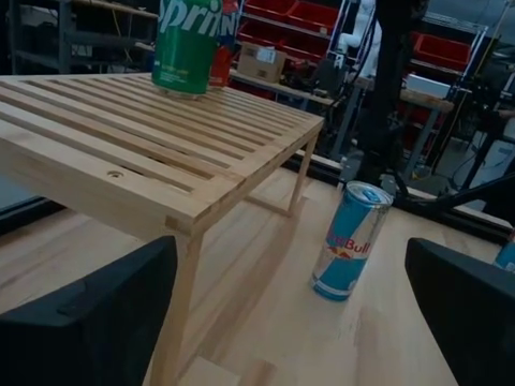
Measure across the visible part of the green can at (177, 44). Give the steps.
Physical size: about 6.6 cm
Opposite edges: (156, 42), (216, 49)
Apparent size = sqrt((216 - 156)^2 + (49 - 42)^2) = 60 px
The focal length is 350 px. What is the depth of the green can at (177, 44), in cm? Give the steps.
Distance = focal length * physical size / apparent size = 350 * 6.6 / 60 = 38.5 cm
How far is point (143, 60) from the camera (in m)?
3.408
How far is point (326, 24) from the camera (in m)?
3.726
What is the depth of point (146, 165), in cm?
21.5
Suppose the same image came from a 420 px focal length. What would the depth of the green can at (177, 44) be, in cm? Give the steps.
Distance = focal length * physical size / apparent size = 420 * 6.6 / 60 = 46.2 cm
